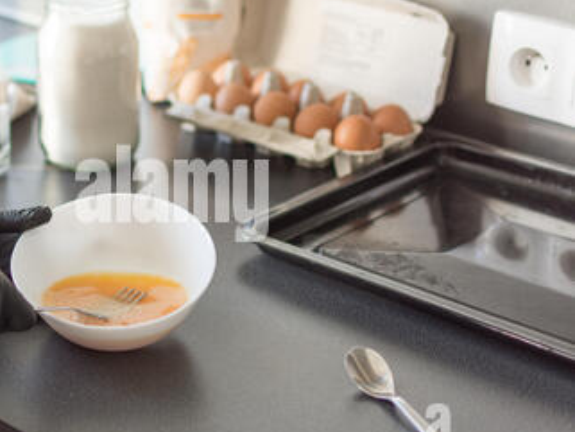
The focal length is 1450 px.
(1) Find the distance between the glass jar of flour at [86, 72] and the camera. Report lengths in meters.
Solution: 1.260
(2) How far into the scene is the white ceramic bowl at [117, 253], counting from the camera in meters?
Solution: 1.135
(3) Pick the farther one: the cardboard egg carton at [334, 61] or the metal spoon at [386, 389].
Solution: cardboard egg carton
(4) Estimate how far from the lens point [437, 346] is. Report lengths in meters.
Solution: 1.060
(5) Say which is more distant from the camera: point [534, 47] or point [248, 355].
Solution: point [534, 47]
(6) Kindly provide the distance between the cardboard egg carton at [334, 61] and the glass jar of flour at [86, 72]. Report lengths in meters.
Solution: 0.263
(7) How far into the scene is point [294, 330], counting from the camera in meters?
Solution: 1.079
